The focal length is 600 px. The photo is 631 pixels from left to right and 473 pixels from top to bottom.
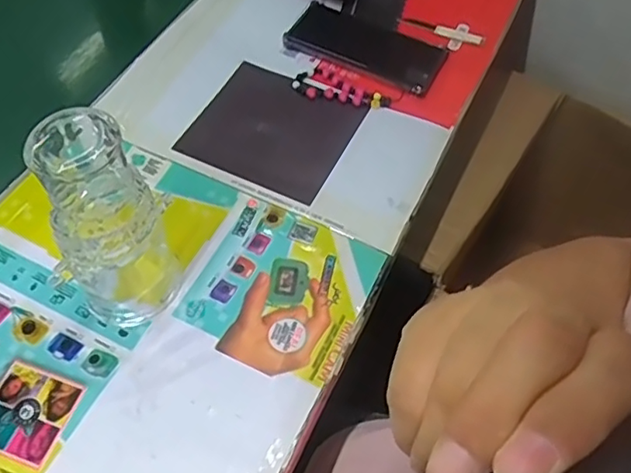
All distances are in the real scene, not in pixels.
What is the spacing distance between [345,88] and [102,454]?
400 mm

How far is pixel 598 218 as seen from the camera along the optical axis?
915mm

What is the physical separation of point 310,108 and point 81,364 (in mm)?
321

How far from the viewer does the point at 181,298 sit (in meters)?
0.482

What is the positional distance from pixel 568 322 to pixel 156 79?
57.1cm

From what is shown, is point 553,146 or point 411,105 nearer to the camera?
point 411,105

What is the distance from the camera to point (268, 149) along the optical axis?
57.1 centimetres

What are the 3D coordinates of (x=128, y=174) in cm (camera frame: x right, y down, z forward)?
(-12.0, -4.0, 38.3)

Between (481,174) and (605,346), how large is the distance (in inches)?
24.05

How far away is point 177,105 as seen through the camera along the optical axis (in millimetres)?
634

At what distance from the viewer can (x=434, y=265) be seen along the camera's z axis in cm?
62.6

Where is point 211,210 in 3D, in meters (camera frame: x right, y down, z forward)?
(-0.092, -0.023, 0.530)

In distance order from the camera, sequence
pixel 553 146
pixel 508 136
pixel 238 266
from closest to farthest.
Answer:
pixel 238 266 < pixel 508 136 < pixel 553 146

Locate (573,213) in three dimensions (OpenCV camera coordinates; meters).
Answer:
(0.395, -0.035, 0.923)

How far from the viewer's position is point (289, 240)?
20.29 inches

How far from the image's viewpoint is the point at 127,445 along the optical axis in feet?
1.363

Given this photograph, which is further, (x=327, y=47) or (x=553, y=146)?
(x=553, y=146)

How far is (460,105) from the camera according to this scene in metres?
0.614

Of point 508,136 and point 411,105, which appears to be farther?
point 508,136

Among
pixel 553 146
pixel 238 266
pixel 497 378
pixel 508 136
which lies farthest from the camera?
pixel 553 146

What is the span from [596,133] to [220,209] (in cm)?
53.1

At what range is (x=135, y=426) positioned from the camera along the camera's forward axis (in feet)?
1.389

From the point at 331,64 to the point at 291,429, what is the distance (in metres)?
0.380
